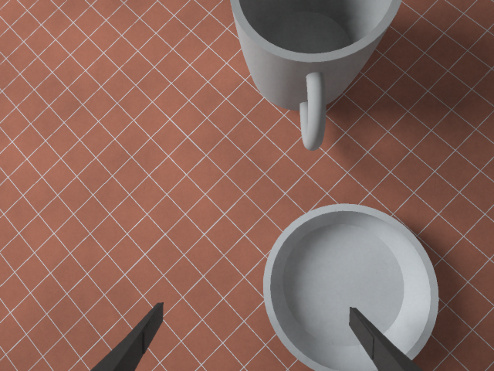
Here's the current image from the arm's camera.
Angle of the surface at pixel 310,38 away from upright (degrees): 90
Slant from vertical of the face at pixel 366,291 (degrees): 90
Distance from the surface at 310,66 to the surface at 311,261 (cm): 13.0
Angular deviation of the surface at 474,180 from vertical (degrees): 90
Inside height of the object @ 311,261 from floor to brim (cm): 1.7
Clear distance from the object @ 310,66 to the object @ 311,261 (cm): 3.9
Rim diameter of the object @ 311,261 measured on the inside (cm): 10.0
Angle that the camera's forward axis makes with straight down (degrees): 10
